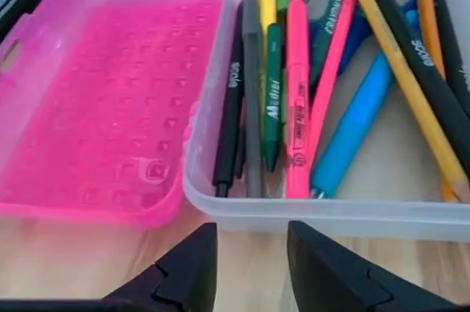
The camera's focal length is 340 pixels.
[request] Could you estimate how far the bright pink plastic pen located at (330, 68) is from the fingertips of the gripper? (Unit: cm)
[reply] Close to 11.1 centimeters.
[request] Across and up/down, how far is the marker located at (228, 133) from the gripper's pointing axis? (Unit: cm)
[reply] Move the gripper 0.8 centimeters left and 2.1 centimeters up.
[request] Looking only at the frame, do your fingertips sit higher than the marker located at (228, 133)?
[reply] No.
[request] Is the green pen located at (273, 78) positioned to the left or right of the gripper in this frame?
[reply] Going by the photo, right.
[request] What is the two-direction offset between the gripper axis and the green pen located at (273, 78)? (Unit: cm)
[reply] You'd move 1.5 centimeters right and 4.6 centimeters up.
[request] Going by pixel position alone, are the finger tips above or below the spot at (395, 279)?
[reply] In the photo, the finger tips are above the spot at (395, 279).
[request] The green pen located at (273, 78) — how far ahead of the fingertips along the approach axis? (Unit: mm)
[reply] 82 millimeters forward.
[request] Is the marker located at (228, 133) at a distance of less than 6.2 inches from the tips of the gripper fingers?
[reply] Yes
